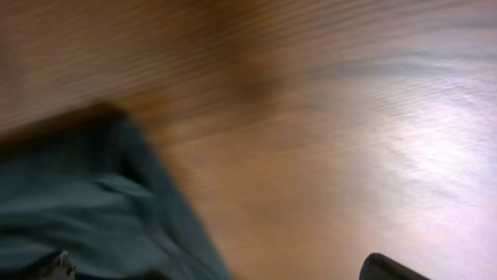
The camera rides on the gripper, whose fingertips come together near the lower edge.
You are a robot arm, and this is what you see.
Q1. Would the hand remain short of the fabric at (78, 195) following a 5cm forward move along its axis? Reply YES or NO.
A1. YES

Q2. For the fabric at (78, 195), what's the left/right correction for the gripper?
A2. That's 7.3cm left.

